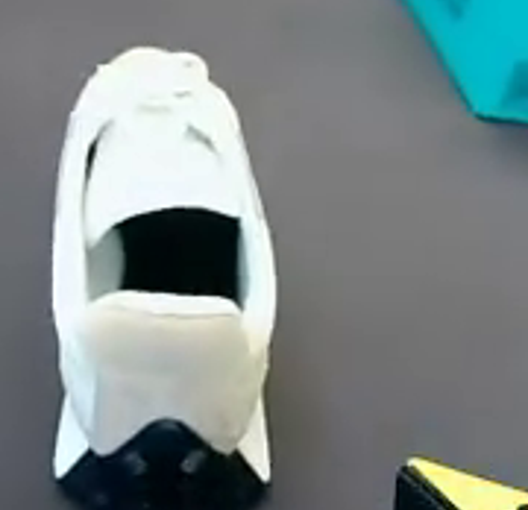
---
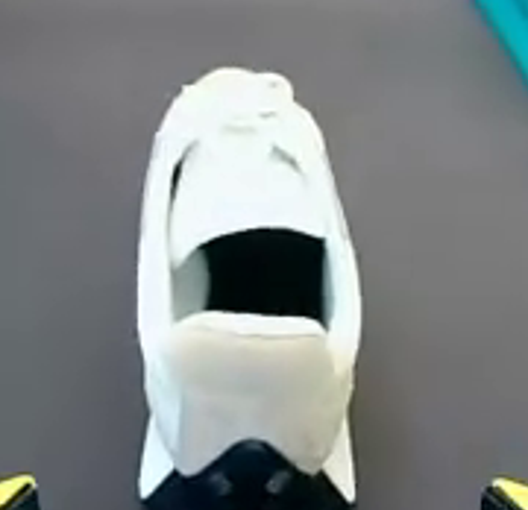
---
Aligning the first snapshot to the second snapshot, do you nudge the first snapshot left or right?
right
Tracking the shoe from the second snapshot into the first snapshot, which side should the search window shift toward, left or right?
left
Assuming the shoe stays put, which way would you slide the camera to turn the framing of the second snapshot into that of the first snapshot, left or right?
right
